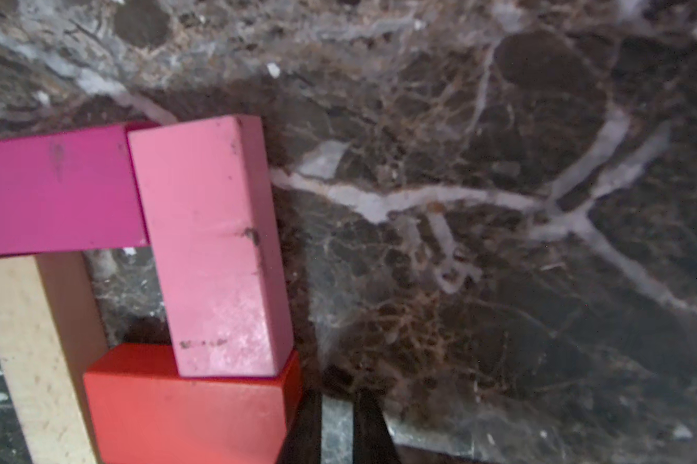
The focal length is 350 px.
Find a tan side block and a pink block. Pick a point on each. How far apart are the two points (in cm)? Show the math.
Tan side block: at (38, 372), depth ≈ 10.4 cm
Pink block: at (211, 248), depth ≈ 8.5 cm
Offset in the image plane ≈ 6.8 cm
Depth offset = 10.4 - 8.5 = 1.9 cm
Total distance = √(offset in the image plane² + depth offset²) = √(6.8² + 1.9²) = 7.1 cm
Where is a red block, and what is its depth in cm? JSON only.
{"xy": [185, 415], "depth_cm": 9.5}
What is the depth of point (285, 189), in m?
0.094
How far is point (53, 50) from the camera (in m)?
0.098
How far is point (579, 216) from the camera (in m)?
0.082
